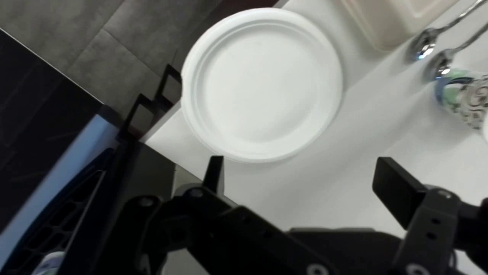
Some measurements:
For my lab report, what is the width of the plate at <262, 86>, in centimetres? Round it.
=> 21 cm
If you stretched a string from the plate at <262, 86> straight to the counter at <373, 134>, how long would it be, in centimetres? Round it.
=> 21 cm
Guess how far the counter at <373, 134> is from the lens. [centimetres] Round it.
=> 46 cm
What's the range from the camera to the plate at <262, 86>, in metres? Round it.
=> 0.39 m
